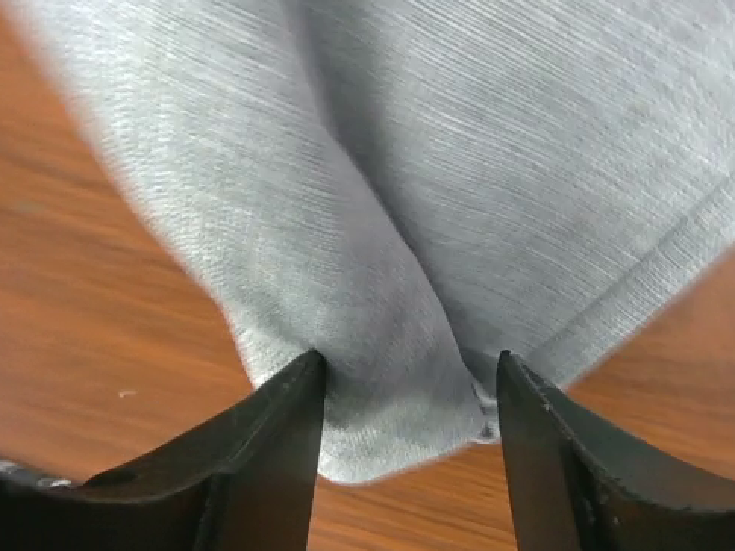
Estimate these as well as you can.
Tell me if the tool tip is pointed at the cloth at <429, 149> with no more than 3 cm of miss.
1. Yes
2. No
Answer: 2.
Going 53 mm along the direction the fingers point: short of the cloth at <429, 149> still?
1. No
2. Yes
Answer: 1.
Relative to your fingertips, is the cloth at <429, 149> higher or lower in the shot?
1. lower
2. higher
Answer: 2.
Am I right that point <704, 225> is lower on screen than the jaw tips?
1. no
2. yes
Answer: 1.
